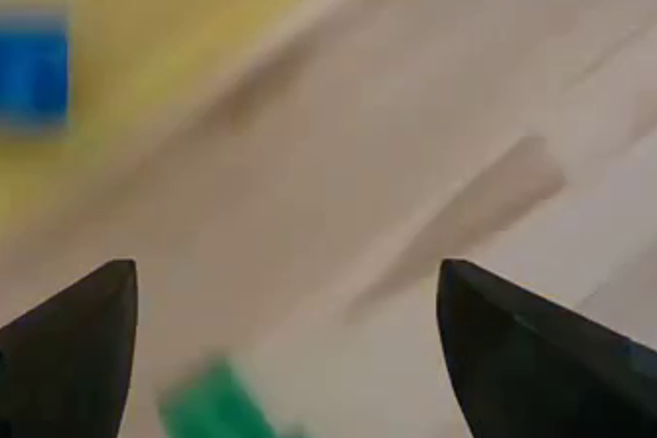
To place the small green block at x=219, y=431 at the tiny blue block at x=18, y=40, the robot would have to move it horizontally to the left in the image.
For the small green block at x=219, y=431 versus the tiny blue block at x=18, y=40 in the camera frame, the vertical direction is down.
